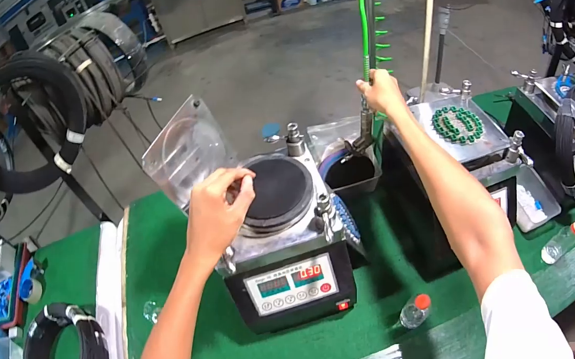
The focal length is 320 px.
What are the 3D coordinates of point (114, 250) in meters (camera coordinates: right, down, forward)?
(-0.543, 0.208, 0.879)

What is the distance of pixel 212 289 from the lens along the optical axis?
0.708m

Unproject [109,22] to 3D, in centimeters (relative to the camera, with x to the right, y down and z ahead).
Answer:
(-47.6, -42.7, 68.9)

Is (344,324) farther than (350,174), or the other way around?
(350,174)

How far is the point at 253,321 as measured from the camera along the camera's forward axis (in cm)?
55.8

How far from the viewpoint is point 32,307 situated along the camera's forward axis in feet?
2.678

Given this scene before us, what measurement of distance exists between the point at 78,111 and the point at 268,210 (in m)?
0.530

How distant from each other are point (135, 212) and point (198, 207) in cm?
63.7

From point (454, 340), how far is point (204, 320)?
1.790 ft

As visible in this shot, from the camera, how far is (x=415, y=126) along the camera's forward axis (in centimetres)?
43.8

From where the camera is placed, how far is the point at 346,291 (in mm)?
564

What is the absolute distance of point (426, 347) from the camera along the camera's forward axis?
0.530 m

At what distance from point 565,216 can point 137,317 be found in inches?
45.96

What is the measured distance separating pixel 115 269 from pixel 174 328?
60.7 centimetres

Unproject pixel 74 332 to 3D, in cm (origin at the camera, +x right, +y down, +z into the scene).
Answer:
(-63.4, 42.8, 70.8)

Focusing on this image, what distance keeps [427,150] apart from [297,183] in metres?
0.222

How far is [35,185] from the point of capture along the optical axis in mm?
695

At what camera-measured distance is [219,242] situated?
1.360 feet

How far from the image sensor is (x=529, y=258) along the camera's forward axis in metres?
0.592
